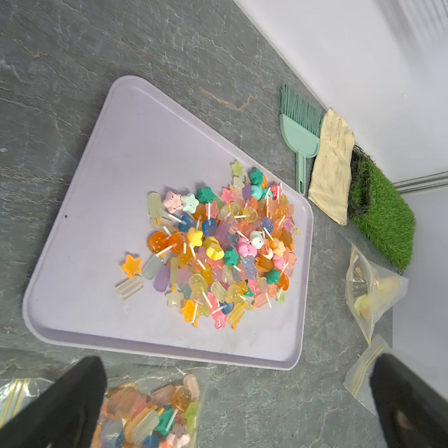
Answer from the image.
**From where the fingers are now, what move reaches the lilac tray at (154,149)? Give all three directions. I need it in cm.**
left: 9.1, then up: 0.8, then forward: 26.0

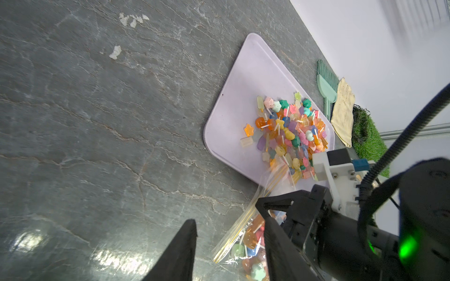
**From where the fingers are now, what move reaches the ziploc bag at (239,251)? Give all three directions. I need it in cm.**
right: 2.1, then down: 17.2, then forward: 8.4

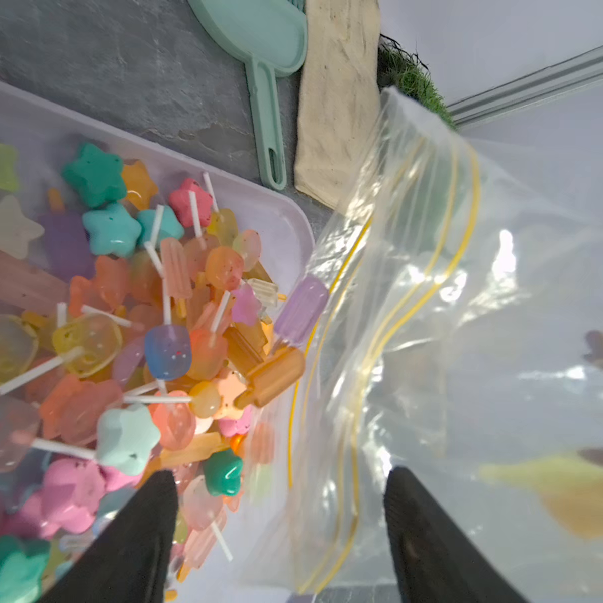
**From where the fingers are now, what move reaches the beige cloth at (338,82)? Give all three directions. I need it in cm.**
right: 5.9, then up: 11.2, then forward: 29.3

